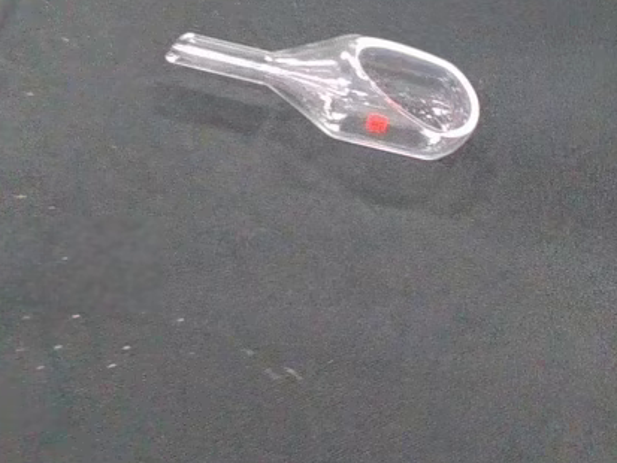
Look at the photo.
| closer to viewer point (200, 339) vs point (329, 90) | point (200, 339) |
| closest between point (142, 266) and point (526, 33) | point (142, 266) |
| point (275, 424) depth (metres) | 0.26 |
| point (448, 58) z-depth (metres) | 0.34 |
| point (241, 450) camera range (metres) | 0.25 |
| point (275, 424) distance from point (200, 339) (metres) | 0.03 |
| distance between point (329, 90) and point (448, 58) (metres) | 0.06 |
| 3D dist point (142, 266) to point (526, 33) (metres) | 0.18 |
